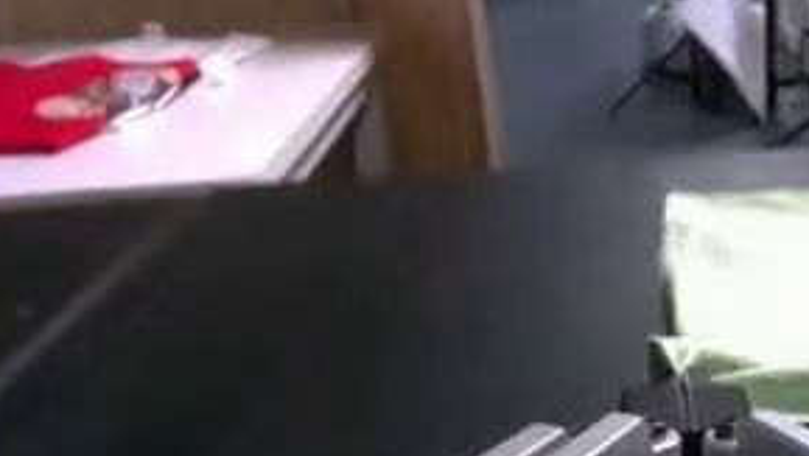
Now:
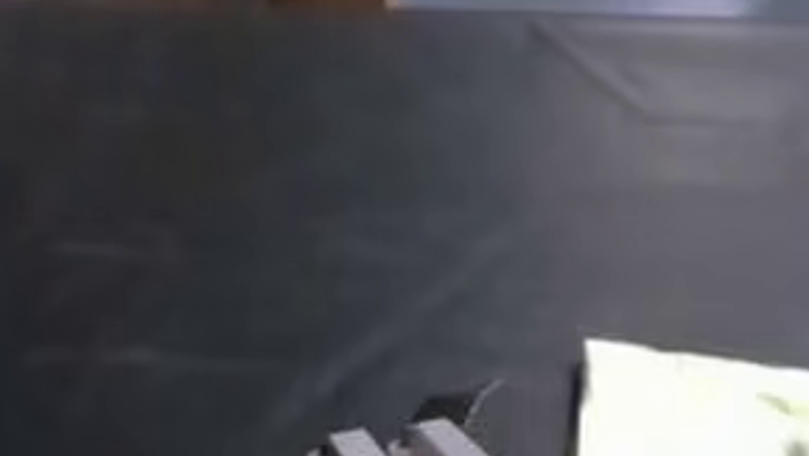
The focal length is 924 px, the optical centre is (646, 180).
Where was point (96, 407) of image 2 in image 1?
[413, 317]
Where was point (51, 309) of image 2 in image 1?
[378, 288]
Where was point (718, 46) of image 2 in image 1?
[741, 163]
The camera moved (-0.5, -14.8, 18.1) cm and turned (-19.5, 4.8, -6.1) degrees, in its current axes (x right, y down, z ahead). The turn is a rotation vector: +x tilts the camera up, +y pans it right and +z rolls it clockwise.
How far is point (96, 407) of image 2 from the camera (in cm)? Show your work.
In image 1: (413, 317)
Lens distortion: small
Corrected for the turn = (413, 317) rotated by (19.5, -4.8, 6.1) degrees = (328, -32)
Disparity in y = -32 − 407 = -439 px
Pixels from centre = -32 − 180 = -212 px
Depth = (focal length × move down − pixels from centre × move ahead) ÷ disparity = (924 × (-14.8) − (-212) × 18.1) ÷ (-439) = (-13675.2 − (-3837.2)) ÷ (-439) = -9838 ÷ (-439) = 22.4 cm
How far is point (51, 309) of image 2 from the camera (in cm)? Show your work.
In image 1: (378, 288)
Lens distortion: small
Corrected for the turn = (378, 288) rotated by (19.5, -4.8, 6.1) degrees = (290, -67)
Disparity in y = -67 − 309 = -376 px
Pixels from centre = -67 − 180 = -247 px
Depth = (focal length × move down − pixels from centre × move ahead) ÷ disparity = (924 × (-14.8) − (-247) × 18.1) ÷ (-376) = (-13675.2 − (-4470.7)) ÷ (-376) = -9204.5 ÷ (-376) = 24.5 cm
